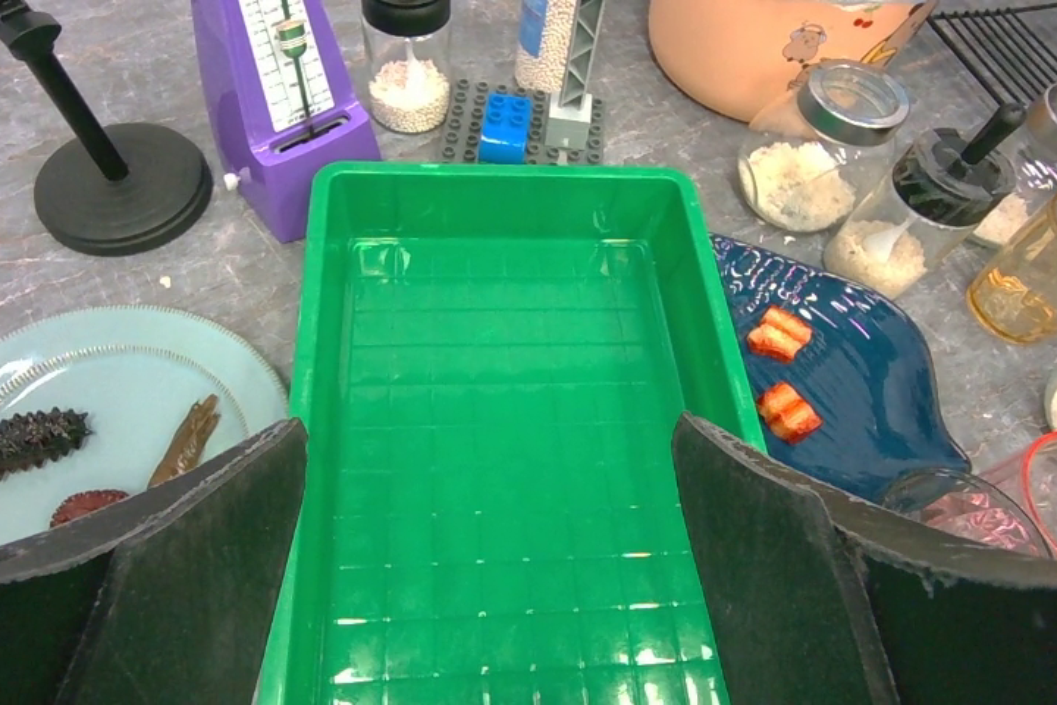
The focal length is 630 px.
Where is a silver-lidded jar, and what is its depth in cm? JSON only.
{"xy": [819, 143], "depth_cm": 42.2}
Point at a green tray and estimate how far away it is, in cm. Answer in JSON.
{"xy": [517, 337], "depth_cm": 41.8}
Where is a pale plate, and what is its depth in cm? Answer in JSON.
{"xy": [124, 363], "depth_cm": 37.8}
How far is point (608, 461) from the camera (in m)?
0.382
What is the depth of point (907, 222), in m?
0.401
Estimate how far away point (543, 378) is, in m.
0.405
